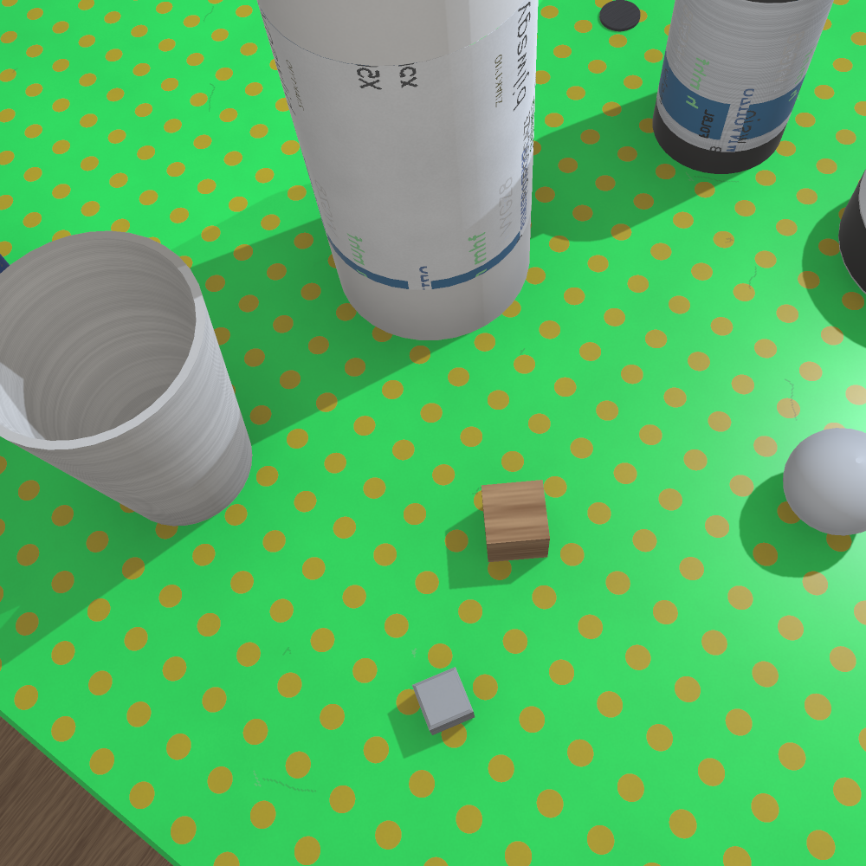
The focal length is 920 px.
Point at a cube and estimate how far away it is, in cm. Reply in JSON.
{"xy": [515, 520], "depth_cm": 34.3}
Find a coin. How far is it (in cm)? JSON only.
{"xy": [619, 16], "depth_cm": 47.4}
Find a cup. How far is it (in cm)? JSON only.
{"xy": [109, 365], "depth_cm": 35.9}
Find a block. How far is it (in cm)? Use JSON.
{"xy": [443, 701], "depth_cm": 32.4}
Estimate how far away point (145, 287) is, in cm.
32.9
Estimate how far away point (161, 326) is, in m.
0.348
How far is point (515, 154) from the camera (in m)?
0.325
